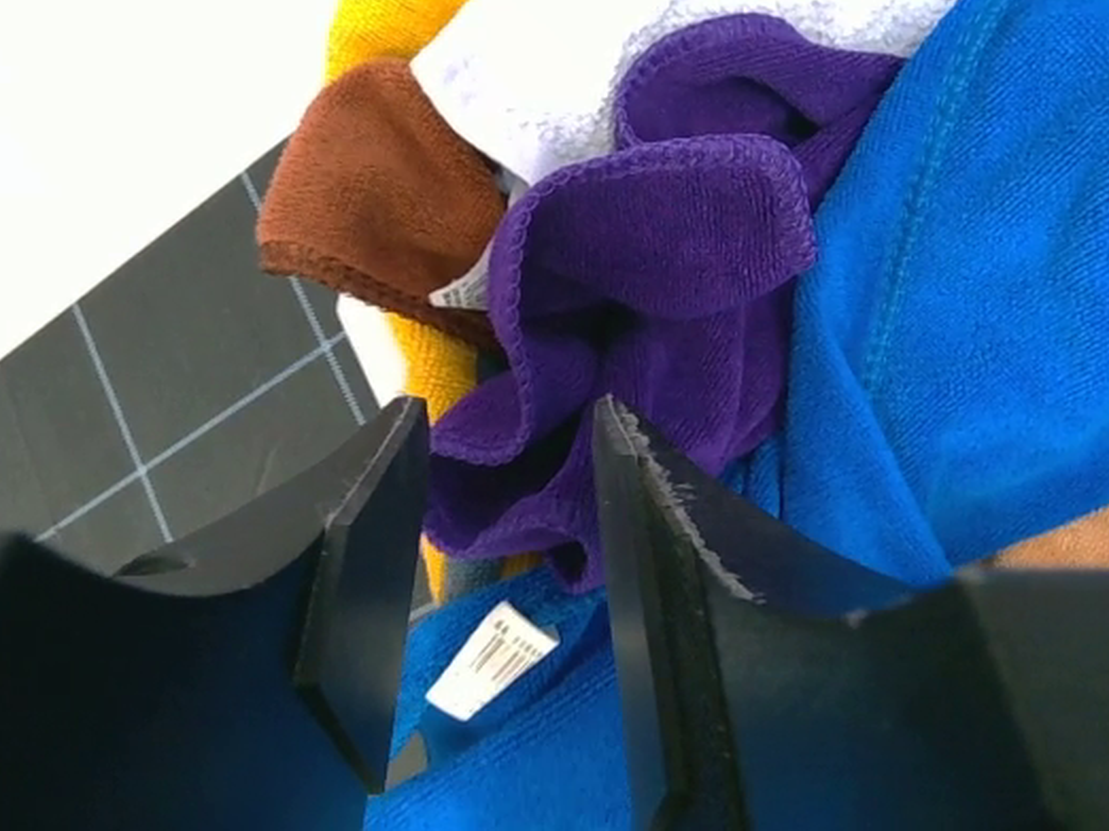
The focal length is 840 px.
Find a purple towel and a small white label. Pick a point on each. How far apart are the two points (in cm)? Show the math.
Purple towel: pixel (644, 266), depth ≈ 16.3 cm
Small white label: pixel (504, 649), depth ≈ 16.4 cm
Difference in the image plane ≈ 8.0 cm
Depth difference = 16.4 - 16.3 = 0.1 cm
Total distance = √(difference in the image plane² + depth difference²) = √(8.0² + 0.1²) = 8.0 cm
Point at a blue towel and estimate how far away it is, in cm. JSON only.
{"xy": [995, 364], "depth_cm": 18.6}
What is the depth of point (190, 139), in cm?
35.0
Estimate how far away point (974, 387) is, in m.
0.188
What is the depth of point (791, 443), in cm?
19.9
